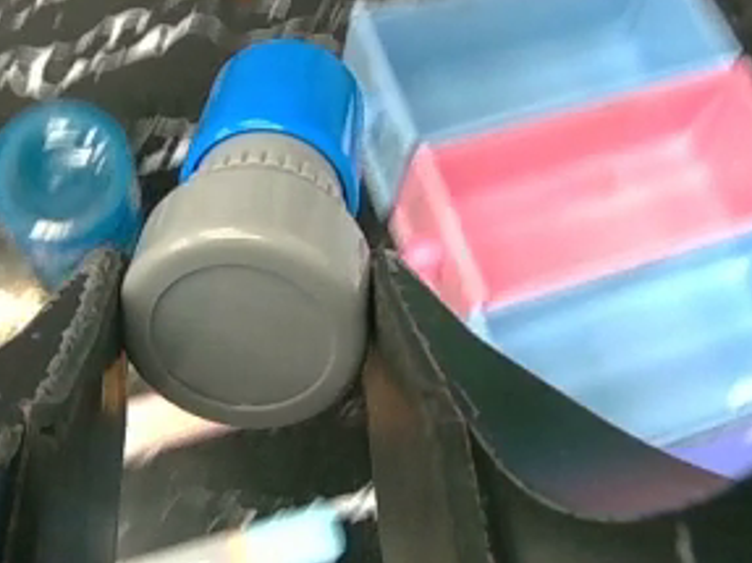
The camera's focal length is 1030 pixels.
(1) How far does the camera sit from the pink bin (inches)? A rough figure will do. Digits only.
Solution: 20
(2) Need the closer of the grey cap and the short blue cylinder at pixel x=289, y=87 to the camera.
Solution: grey cap
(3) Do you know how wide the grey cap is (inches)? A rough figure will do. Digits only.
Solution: 1
